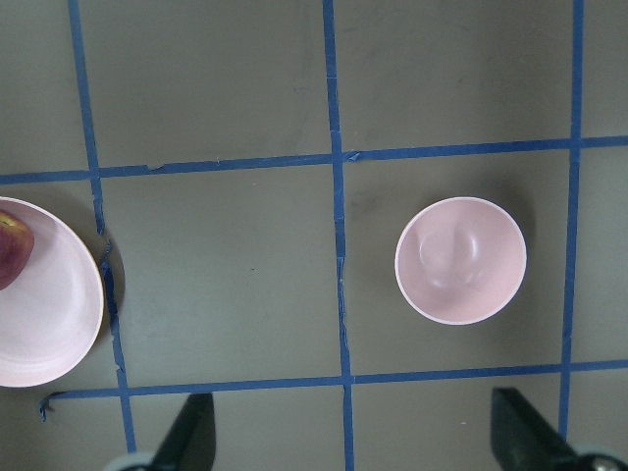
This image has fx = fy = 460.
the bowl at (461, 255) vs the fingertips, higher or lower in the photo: Higher.
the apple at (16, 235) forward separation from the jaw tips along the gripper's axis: 25.7 centimetres.
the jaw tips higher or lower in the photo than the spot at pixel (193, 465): Higher.
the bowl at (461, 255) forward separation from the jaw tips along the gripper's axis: 30.3 centimetres.
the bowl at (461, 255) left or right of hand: Right.
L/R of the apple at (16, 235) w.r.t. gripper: Left.
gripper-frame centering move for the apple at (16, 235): 28.9 centimetres to the left, then 3.3 centimetres up.
